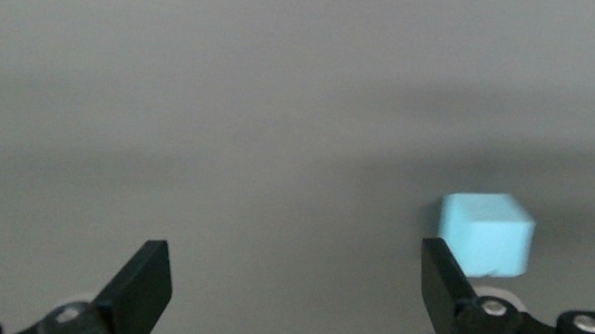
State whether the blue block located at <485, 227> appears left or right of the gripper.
right
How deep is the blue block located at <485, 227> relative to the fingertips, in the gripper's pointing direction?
0.23 m
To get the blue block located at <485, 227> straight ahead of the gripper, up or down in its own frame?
down
